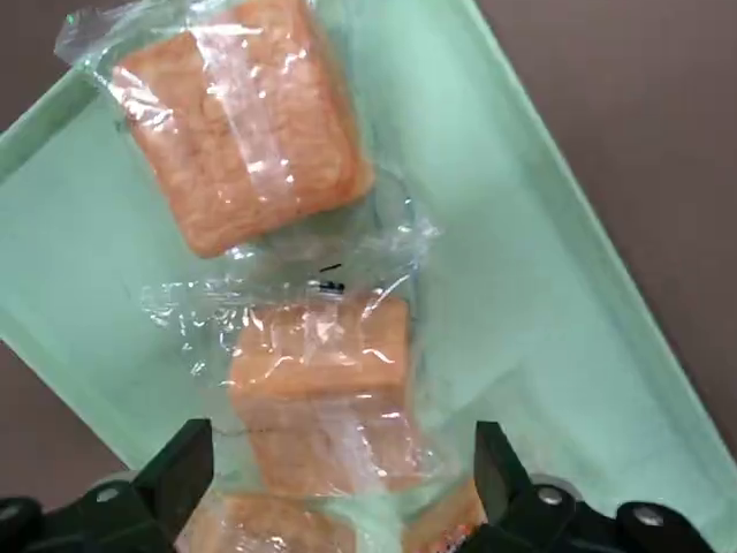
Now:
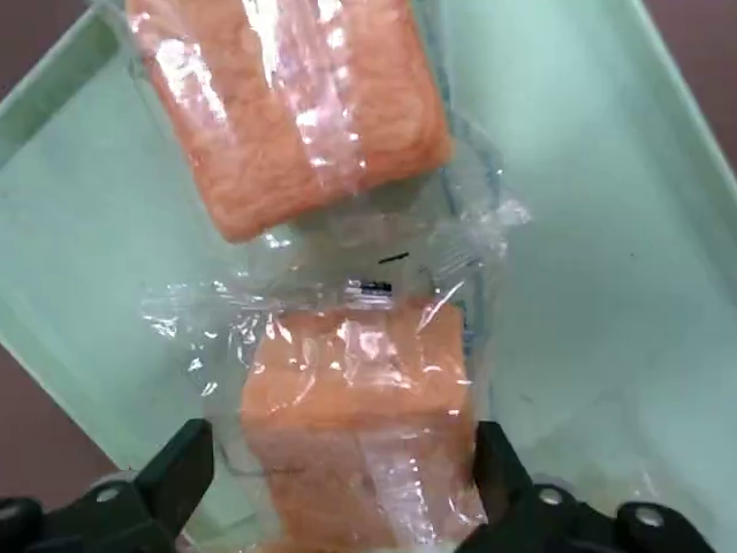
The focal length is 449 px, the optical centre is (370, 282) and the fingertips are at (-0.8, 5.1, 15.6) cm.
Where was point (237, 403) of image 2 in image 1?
[222, 379]
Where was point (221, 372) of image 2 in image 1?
[207, 354]
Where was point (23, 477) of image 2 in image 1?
[22, 467]
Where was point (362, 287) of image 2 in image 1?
[320, 286]
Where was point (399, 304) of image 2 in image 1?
[348, 300]
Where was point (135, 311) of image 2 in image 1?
[126, 307]
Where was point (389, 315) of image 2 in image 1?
[340, 309]
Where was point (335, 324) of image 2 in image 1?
[297, 316]
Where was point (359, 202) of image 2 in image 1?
[298, 227]
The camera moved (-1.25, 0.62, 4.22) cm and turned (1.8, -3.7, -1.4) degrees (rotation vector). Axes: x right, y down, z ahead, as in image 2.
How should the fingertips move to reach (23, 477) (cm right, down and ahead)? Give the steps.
Same point in image 1: (22, 467)
Lens distortion: small
Corrected for the turn = (22, 467) rotated by (-1.8, 3.7, 1.4) degrees = (58, 467)
Parallax in x = 58 - 23 = 35 px
Pixels from centre = 58 - 370 = -312 px
Depth = (focal length * move right - pixels from centre * move ahead) / parallax = (449 * (-1.25) - (-312) * 4.22) / 35 = (-561.25 - (-1316.64)) / 35 = 755.39 / 35 = 21.6 cm
Right of the camera ≈ -16.9 cm
Down from the camera ≈ 9.5 cm
Offset = (right, down, depth) - fingertips = (-16.9, 9.5, 21.6) - (-0.8, 5.1, 15.6) = (-16.1, 4.4, 6.0) cm
Between the fingers? no
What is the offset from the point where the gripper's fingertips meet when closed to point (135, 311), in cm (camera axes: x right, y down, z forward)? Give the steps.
Same point in image 1: (126, 307)
Lens distortion: small, but the shift is too small to rely on once the turn is undone
Estimated depth ≈ 18.9 cm
Right of the camera = (x - centre x) * depth / focal length = (135 - 370) * 18.9 / 449 = -9.9 cm
Down from the camera = (y - centre y) * depth / focal length = (311 - 282) * 18.9 / 449 = 1.2 cm
Offset = (right, down, depth) - fingertips = (-9.9, 1.2, 18.9) - (-0.8, 5.1, 15.6) = (-9.1, -3.9, 3.3) cm
Between the fingers? no
